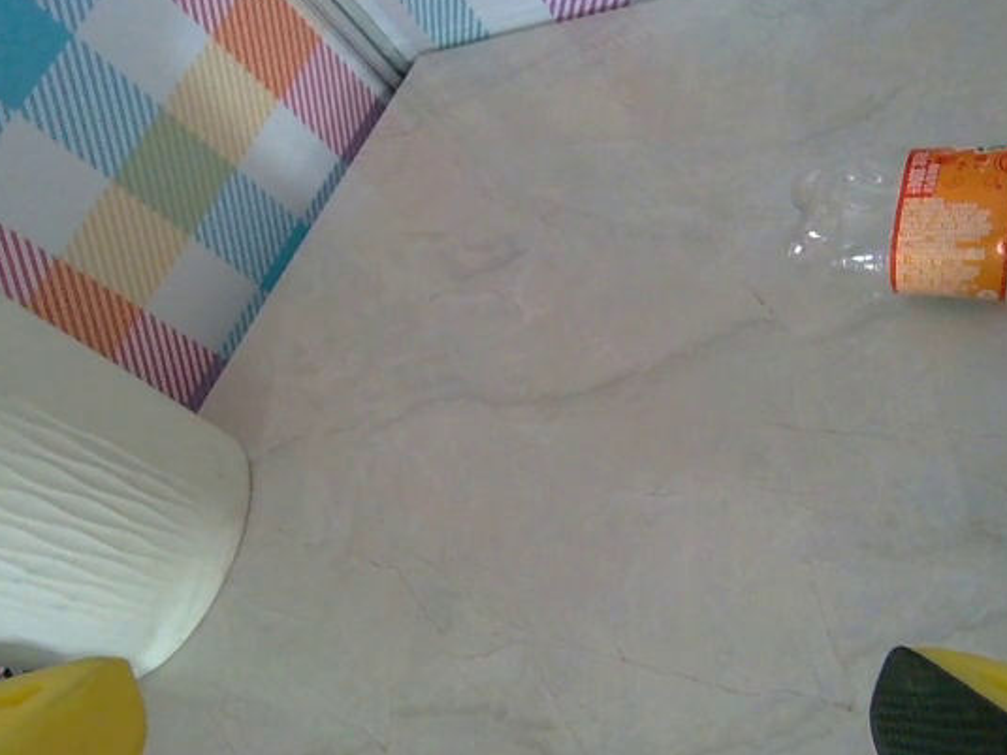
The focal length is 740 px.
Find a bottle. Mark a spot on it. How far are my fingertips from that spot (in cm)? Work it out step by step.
Where the fingertips would meet: at (507, 692), depth ~ 9.3 cm
Bottle: at (987, 223), depth ~ 27.5 cm
Ahead = object depth - fingertip depth = 27.5 - 9.3 = 18.2 cm
Right of the fingertips ~ 18.3 cm
Down from the fingertips ~ -10.6 cm
Distance = sqrt(ahead**2 + right**2 + down**2) = sqrt(18.2**2 + 18.3**2 + (-10.6)**2) = 27.9 cm
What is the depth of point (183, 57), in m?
0.708
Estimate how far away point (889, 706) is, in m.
0.089
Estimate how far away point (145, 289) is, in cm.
72.4
